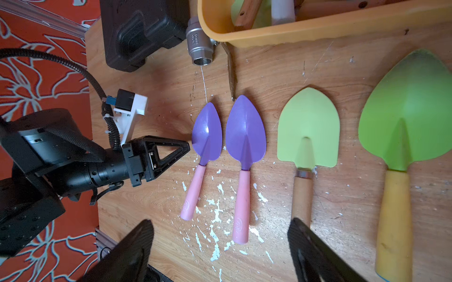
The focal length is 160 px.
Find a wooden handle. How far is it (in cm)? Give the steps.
Pixel: (245, 10)
Endpoints: (239, 11), (255, 17)
Size in pixels = sqrt((255 - 239)**2 + (17 - 11)**2) = 17 px
Actual size ~ 2.3 cm
Depth = focal length * actual size / size in pixels = 160 * 2.3 / 17 = 21.6 cm
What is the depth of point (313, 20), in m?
0.148
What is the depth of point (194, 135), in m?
0.319
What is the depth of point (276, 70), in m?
0.234
